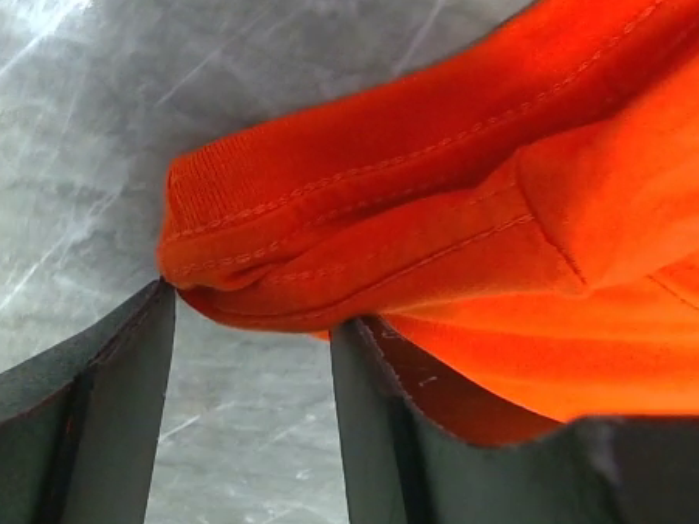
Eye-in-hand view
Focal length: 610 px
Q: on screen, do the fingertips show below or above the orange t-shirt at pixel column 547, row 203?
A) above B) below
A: B
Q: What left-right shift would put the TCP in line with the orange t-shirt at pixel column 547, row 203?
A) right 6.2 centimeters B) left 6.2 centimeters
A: A
